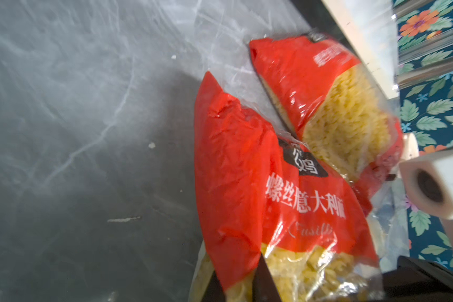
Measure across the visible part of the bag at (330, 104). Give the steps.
Actual span ~ 19.1 cm
Edges: (286, 38), (383, 182)
Span in pixels = sqrt((383 - 286)**2 + (182 - 38)**2) = 174 px
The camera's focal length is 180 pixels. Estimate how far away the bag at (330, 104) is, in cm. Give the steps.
Distance from the camera = focal length * actual span / span in pixels = 180 * 19.1 / 174 = 19.8 cm
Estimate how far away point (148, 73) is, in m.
0.14
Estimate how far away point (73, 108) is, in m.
0.11
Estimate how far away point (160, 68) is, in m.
0.14
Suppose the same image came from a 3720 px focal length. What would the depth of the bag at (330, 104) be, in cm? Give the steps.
Distance from the camera = focal length * actual span / span in pixels = 3720 * 19.1 / 174 = 408.3 cm
